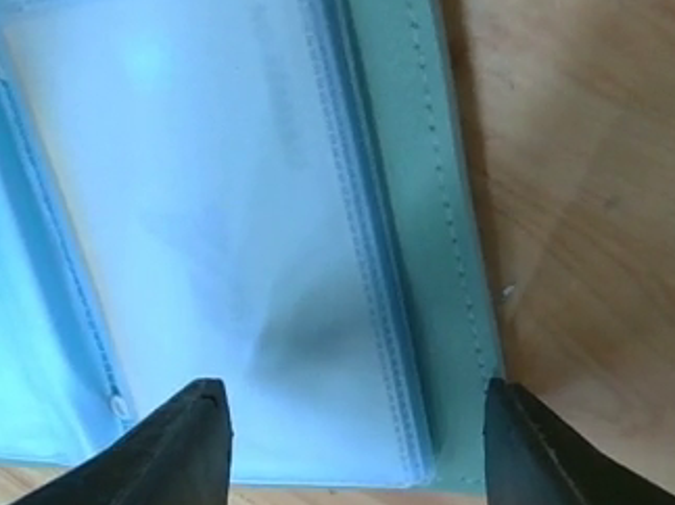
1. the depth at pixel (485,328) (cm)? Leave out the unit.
14.4
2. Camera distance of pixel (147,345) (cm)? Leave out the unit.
16.6
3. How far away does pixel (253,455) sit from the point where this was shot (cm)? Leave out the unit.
16.8
